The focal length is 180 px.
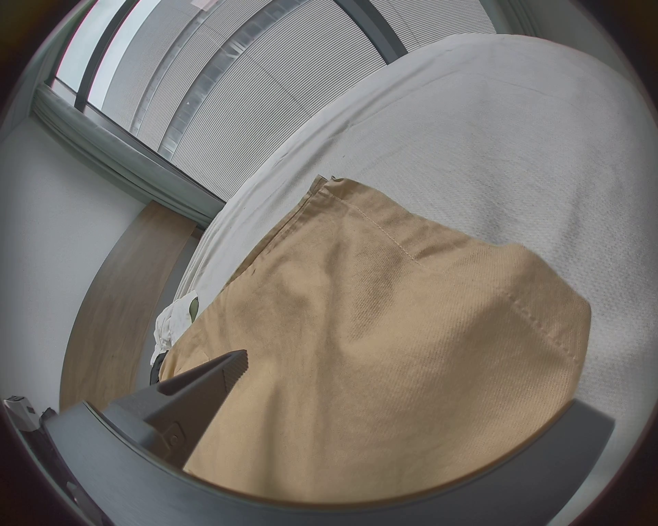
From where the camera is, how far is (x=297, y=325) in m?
0.115

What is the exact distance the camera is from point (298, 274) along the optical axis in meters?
0.140

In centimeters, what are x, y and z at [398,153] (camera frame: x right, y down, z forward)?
(6.1, -9.6, 13.3)

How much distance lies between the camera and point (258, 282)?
166 millimetres

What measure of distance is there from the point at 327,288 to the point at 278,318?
0.047 m

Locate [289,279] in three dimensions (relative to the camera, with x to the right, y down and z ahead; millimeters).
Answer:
(-32, 13, 143)

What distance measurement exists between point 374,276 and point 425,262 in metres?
0.028

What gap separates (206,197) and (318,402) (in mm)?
1314

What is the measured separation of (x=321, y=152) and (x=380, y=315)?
0.867ft

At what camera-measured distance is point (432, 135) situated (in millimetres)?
116

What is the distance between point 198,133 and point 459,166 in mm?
1278

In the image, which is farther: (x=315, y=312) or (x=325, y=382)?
(x=315, y=312)

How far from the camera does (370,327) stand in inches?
3.19

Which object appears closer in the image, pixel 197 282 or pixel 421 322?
pixel 421 322

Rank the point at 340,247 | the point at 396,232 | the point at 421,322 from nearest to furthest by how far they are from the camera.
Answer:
the point at 421,322, the point at 396,232, the point at 340,247

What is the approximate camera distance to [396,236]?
97 mm

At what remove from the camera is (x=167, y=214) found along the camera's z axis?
0.933 m

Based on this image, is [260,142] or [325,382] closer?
[325,382]

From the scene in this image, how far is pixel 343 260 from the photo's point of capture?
0.115 metres

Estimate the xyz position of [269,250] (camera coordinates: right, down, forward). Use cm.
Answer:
(-6.4, -1.5, 19.1)

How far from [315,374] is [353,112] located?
0.396m

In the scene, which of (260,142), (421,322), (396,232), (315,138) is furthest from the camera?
(260,142)

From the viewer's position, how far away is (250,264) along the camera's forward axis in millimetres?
209
